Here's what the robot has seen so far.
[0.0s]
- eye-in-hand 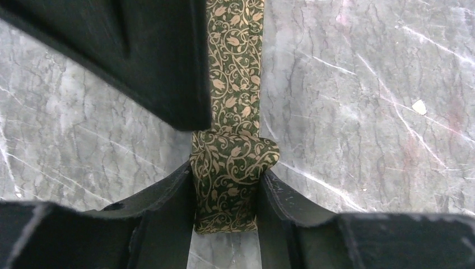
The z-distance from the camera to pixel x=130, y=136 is 6in.
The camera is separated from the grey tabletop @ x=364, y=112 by 6in.
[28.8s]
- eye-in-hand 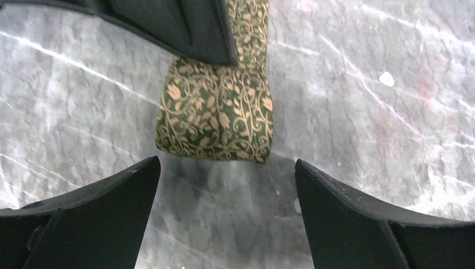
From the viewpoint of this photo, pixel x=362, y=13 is 7in away.
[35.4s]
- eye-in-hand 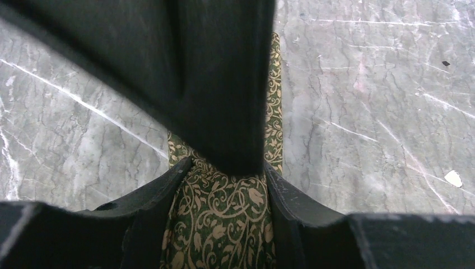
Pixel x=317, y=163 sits 6in from the camera.
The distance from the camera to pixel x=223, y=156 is 3in.
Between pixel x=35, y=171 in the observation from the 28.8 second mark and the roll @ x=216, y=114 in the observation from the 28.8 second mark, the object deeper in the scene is pixel x=35, y=171 in the observation from the 28.8 second mark.
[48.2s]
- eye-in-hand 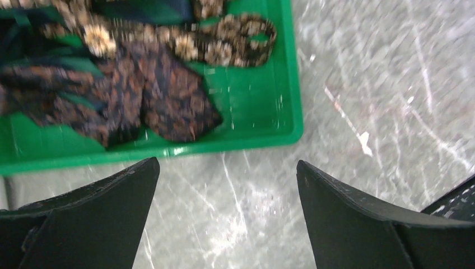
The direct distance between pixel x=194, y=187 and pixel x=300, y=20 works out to 10in.
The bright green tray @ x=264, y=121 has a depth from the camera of 12in.
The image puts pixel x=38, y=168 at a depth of 10in.
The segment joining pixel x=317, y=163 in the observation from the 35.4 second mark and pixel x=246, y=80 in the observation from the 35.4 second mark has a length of 4in.
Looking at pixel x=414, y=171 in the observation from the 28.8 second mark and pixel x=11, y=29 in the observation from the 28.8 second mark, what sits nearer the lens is pixel x=414, y=171 in the observation from the 28.8 second mark.
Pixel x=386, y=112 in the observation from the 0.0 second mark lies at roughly 6in from the camera.
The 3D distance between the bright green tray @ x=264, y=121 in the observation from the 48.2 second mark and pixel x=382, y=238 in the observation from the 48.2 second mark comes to 10in.
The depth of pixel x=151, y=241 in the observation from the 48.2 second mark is 13in.
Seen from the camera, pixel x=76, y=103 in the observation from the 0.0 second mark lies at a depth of 6in.
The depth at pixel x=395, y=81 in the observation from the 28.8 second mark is 7in.
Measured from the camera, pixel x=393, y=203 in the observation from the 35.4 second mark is 6in away.
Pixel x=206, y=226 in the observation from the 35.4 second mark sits 4in from the camera.
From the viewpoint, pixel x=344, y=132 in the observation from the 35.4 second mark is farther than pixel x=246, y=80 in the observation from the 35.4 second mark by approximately 4in.
